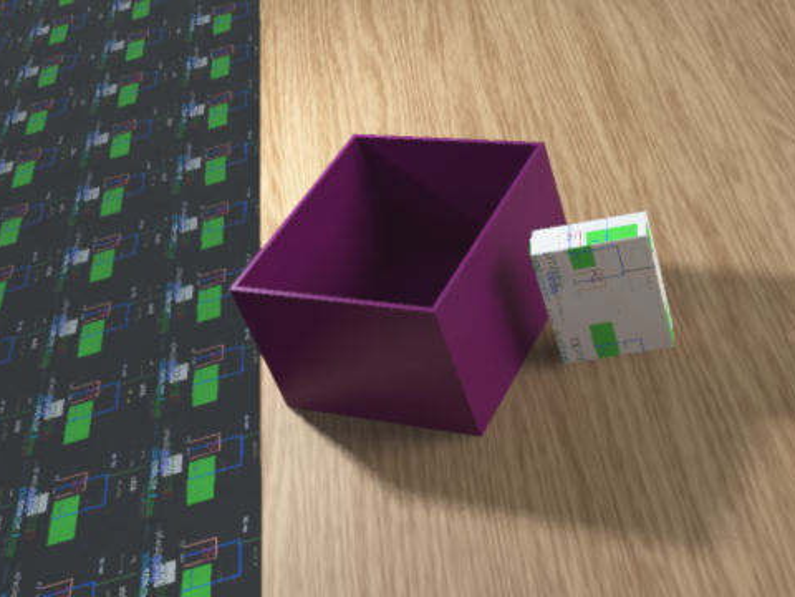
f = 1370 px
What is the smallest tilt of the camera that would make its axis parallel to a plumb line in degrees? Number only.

53

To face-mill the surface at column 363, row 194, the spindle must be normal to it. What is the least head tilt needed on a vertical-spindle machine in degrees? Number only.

90

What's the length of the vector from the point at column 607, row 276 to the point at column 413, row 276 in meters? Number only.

0.23

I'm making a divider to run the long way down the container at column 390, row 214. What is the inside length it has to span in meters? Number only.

0.18

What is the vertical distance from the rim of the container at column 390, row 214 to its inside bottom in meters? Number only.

0.12

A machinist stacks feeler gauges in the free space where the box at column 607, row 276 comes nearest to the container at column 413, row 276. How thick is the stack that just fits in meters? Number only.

0.02

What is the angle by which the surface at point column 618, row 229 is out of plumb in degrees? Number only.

90

